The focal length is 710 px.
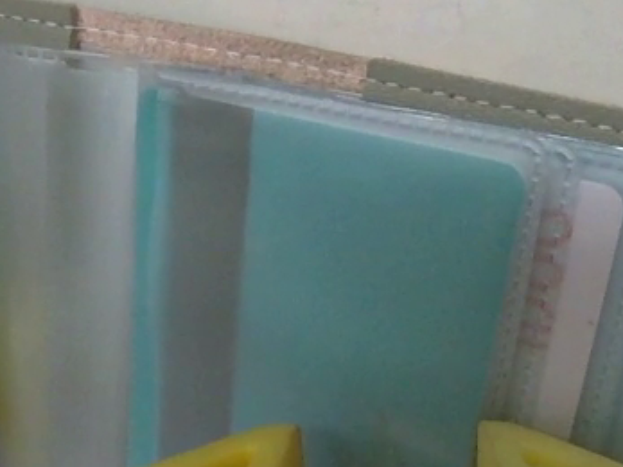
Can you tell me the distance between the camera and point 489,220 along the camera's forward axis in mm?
88

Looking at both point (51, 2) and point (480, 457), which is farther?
point (51, 2)

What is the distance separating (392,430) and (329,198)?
34 millimetres

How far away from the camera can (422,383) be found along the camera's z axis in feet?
0.32

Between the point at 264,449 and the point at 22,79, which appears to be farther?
the point at 22,79

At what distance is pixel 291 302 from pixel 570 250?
3.9 cm

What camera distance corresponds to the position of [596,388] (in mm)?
90

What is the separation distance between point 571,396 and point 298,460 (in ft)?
0.12

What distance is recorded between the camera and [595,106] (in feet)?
0.27

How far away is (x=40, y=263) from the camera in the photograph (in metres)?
0.12

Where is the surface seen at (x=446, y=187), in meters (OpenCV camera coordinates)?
(0.017, -0.006, 0.089)

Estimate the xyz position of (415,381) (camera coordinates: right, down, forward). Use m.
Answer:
(0.015, 0.020, 0.098)

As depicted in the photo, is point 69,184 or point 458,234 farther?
point 69,184

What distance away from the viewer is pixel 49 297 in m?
0.12

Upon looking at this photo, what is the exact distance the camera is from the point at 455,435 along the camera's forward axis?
0.10m

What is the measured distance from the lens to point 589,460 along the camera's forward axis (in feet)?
0.26

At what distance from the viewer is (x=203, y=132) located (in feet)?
0.33

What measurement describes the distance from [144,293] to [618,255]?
7.1 centimetres

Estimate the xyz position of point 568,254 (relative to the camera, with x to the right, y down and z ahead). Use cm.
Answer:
(3.2, 0.3, 8.6)

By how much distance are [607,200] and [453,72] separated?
2.5 centimetres

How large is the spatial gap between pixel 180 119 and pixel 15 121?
0.03 metres
